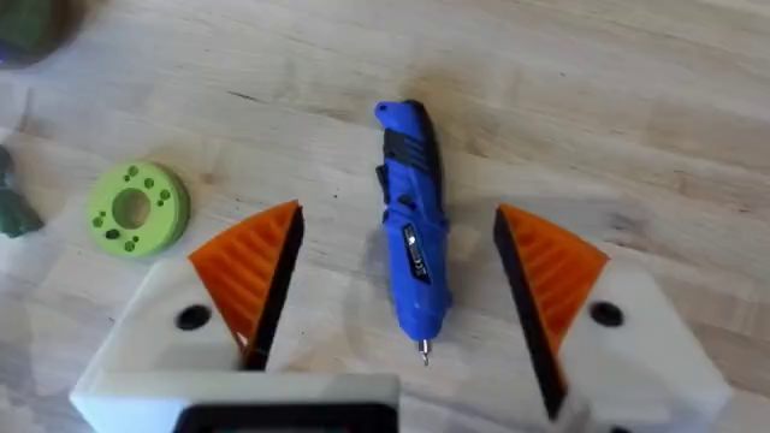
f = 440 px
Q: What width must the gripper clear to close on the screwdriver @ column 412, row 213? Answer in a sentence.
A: Width-wise, the screwdriver @ column 412, row 213 comes in at 5.1 cm.
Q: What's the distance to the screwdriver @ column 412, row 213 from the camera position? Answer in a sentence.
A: The range from the camera to the screwdriver @ column 412, row 213 is 36.2 cm.
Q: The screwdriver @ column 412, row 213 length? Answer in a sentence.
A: Along its longest axis, the screwdriver @ column 412, row 213 measures 20.1 cm.
